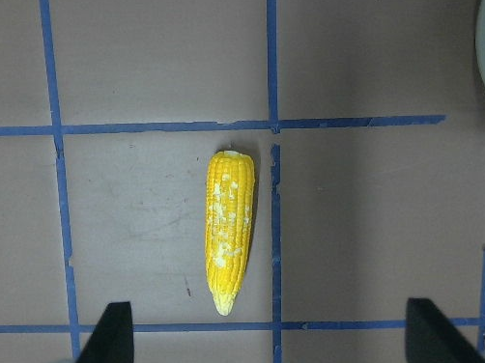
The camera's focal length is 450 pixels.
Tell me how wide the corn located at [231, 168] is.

roughly 45 mm

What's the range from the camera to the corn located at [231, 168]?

About 448 mm.

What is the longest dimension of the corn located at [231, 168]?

Roughly 175 mm at its longest.

